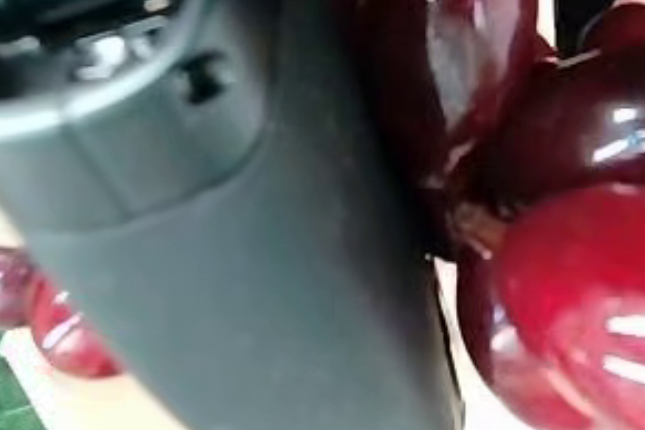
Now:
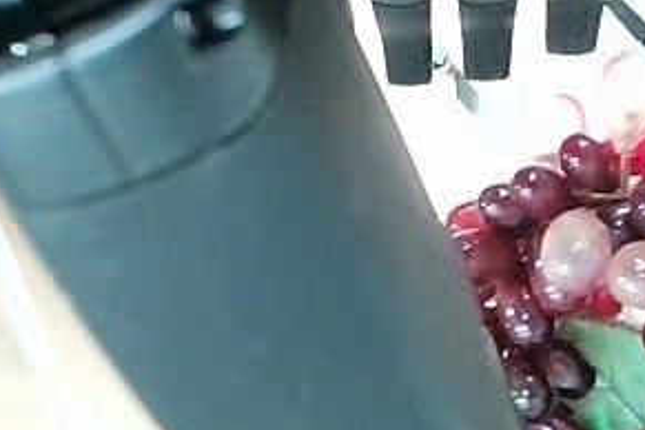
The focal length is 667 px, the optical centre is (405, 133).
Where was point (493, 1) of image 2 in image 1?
moved
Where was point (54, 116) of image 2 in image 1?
moved
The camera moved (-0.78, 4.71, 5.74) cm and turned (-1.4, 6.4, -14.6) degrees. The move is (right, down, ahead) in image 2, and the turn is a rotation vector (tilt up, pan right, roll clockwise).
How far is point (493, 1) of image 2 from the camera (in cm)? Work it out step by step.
Match in image 1: it moved, so can't triangulate
Depth: about 14.0 cm
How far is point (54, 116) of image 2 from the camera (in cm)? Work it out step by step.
Match in image 1: it moved, so can't triangulate
Depth: about 5.1 cm
